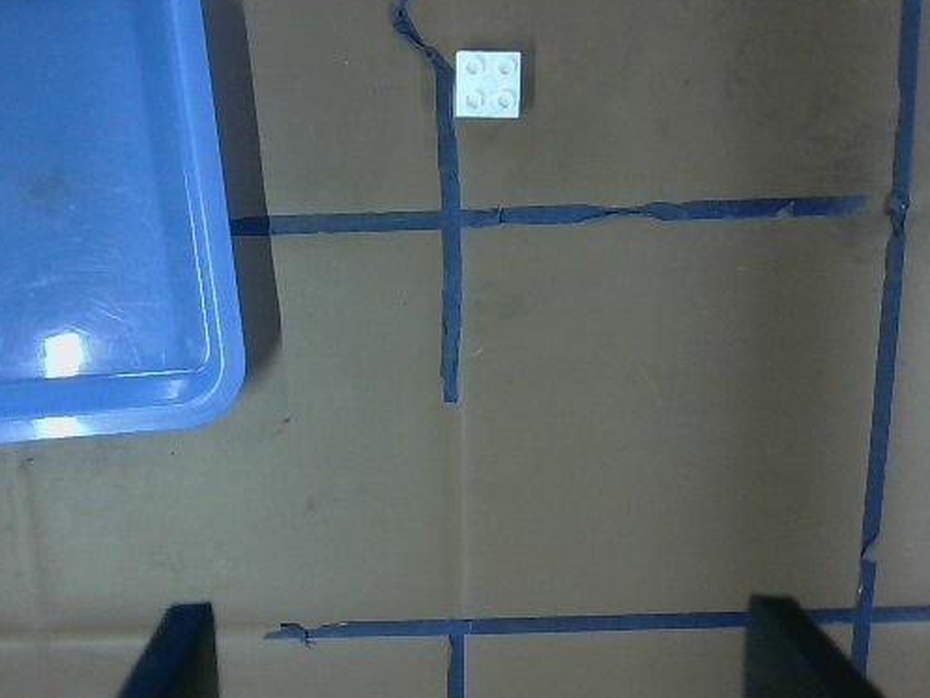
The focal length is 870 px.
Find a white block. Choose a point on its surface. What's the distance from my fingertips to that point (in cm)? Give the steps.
Where the fingertips would meet: at (475, 618), depth: about 16.0 cm
White block: at (489, 75), depth: about 42.9 cm
Forward = object depth - fingertip depth = 42.9 - 16.0 = 26.9 cm
Right of the fingertips: about 2.6 cm
Down from the fingertips: about -17.1 cm
Distance = sqrt(forward^2 + right^2 + down^2) = sqrt(26.9^2 + 2.6^2 + (-17.1)^2) = 32.0 cm
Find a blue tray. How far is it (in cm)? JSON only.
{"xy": [23, 259], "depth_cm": 46.7}
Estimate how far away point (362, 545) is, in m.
0.50
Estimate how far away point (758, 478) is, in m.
0.49
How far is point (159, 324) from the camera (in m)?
0.47
